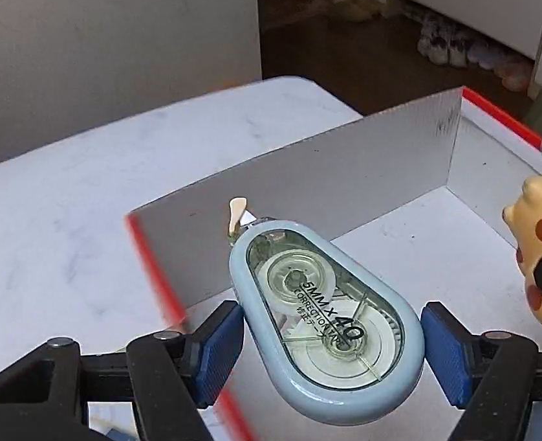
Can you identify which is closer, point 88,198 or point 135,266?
point 135,266

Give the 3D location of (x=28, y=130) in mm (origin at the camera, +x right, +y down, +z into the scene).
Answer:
(-624, -217, 1109)

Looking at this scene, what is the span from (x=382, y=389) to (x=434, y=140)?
28.9 centimetres

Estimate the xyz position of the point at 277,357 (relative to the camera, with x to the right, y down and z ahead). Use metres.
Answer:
(0.001, 0.040, 0.137)

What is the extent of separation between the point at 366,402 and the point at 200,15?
122.1 centimetres

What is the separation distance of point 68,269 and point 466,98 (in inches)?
13.90

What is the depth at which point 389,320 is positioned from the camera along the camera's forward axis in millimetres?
143

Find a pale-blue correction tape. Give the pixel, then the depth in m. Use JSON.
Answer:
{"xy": [331, 321], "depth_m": 0.146}

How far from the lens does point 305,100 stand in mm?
539

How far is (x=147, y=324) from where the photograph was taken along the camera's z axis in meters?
0.342

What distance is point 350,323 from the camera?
145 millimetres

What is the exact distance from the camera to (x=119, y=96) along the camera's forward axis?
120.1 cm

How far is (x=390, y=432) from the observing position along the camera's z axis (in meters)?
0.264

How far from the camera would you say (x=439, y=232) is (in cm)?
38.3

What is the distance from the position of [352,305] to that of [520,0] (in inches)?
78.72

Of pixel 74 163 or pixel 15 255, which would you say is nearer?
pixel 15 255

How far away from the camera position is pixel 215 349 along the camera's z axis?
11.5 centimetres
